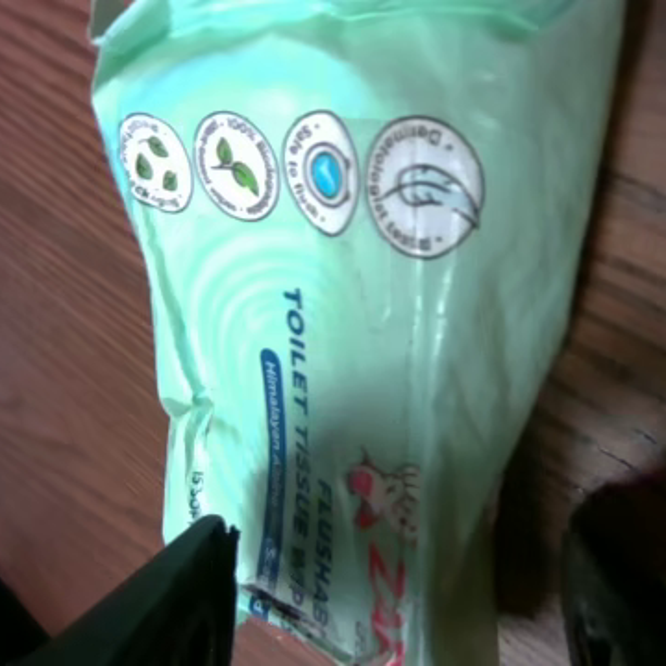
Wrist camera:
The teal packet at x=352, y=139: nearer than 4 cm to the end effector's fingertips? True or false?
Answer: false
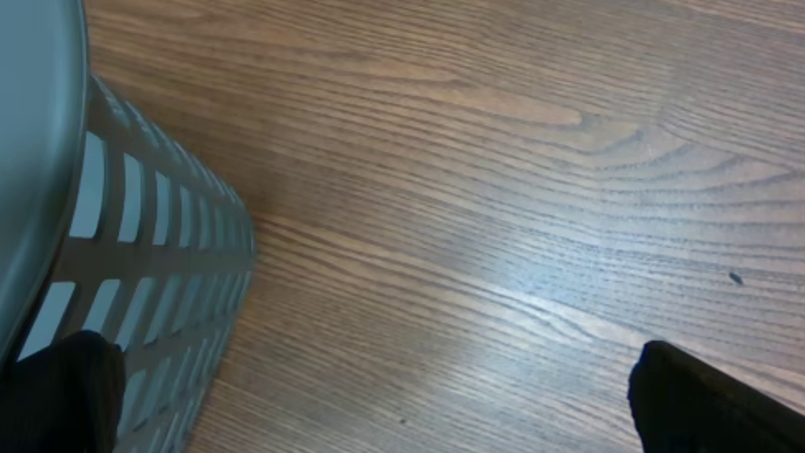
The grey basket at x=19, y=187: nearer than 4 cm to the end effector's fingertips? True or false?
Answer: false
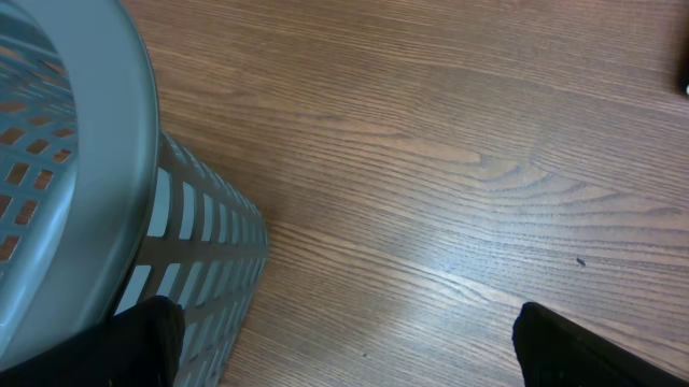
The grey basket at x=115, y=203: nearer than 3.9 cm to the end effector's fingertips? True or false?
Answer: false
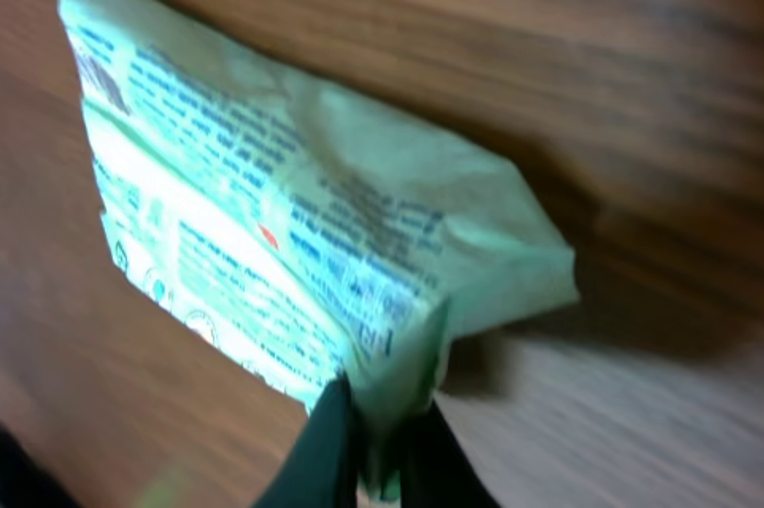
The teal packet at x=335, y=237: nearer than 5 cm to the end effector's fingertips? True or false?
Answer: true
